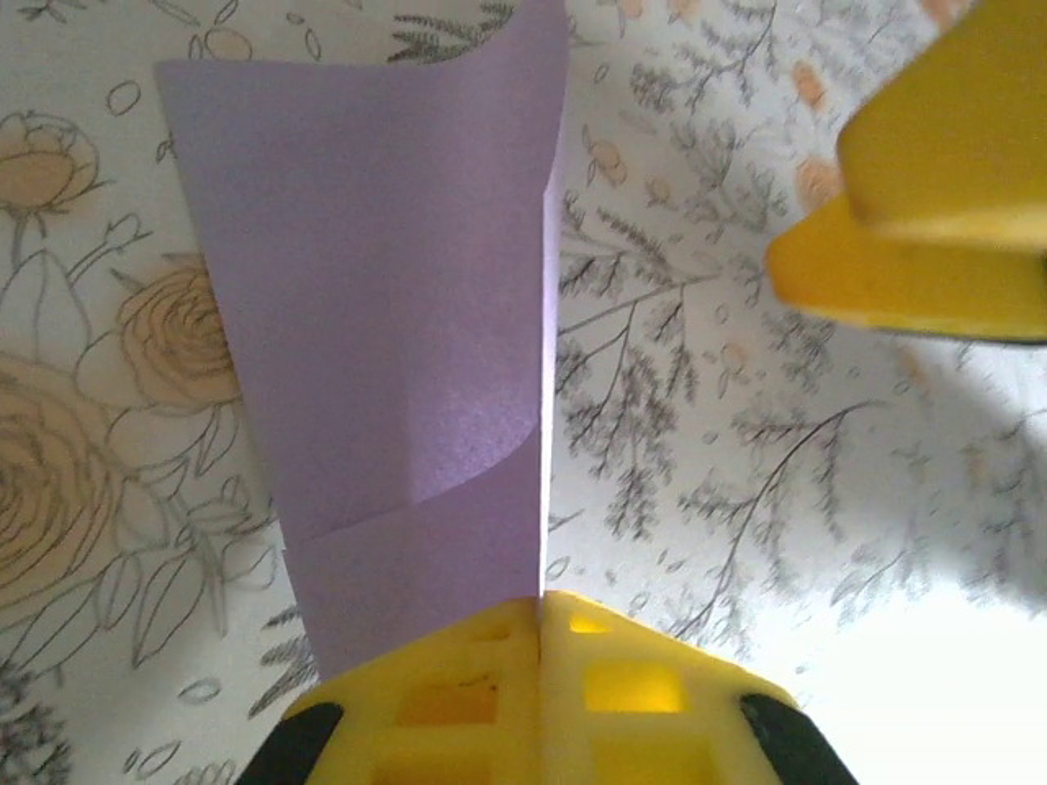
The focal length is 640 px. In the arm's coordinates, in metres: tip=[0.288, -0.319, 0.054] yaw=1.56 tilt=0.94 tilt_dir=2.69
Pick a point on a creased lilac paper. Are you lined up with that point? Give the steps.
Creased lilac paper: at (377, 205)
Where the gripper would land if lowered vertically: (446, 630)
Offset right in the image: about -0.022 m
Offset up in the image: about 0.088 m
Image right, in the arm's axes = (cos(yaw), sin(yaw)) = (cos(1.56), sin(1.56)) = (0.011, 1.000)
Image up, in the arm's axes = (-sin(yaw), cos(yaw)) = (-1.000, 0.011)
Move = offset right * image right + offset up * image up = -0.022 * (0.011, 1.000) + 0.088 * (-1.000, 0.011) = (-0.088, -0.021) m
New position = tip + move = (0.288, -0.319) + (-0.088, -0.021) = (0.200, -0.340) m
Distance to move = sqrt((-0.088)^2 + (-0.021)^2) = 0.090 m
Lined up (within 0.02 m)? 0.090 >= 0.02, so no
